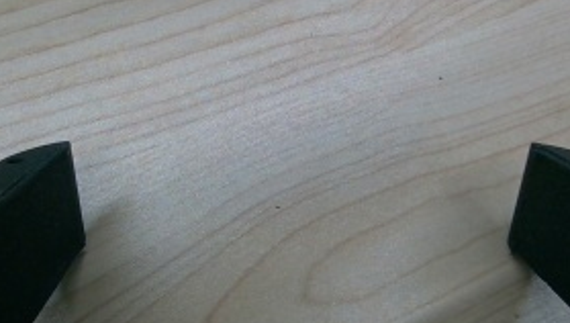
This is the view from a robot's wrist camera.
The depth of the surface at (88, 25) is 5.1 inches.
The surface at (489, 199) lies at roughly 4.6 inches from the camera.
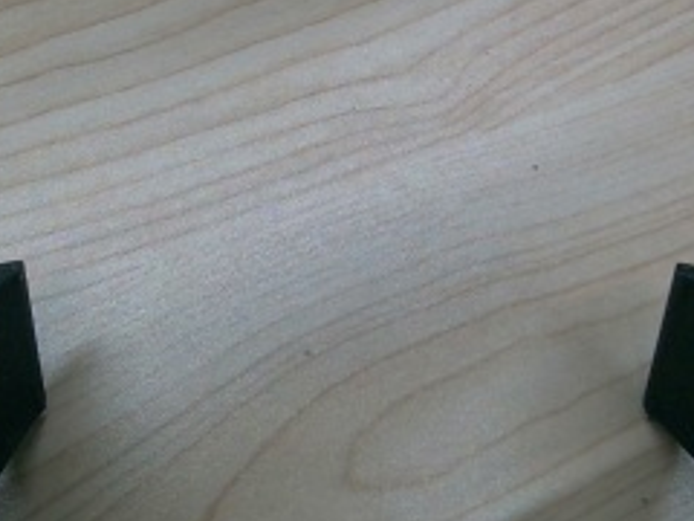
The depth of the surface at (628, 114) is 5.6 inches.
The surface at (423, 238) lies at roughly 4.8 inches from the camera.
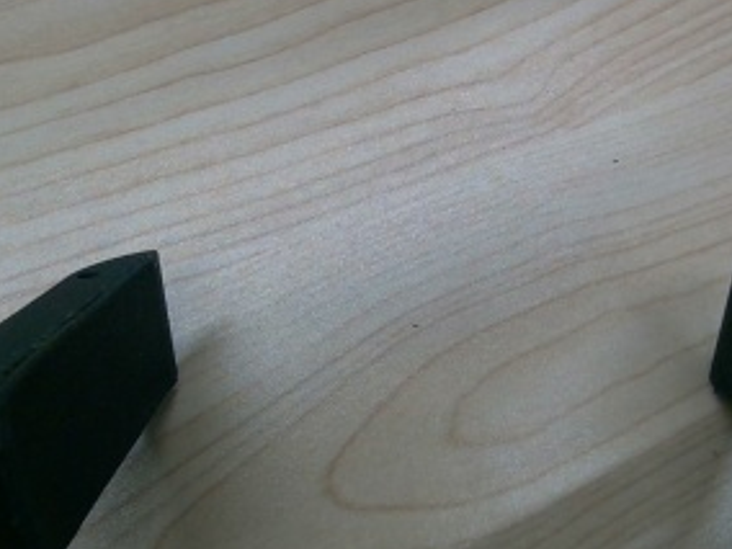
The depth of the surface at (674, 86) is 5.3 inches.
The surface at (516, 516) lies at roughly 3.8 inches from the camera.
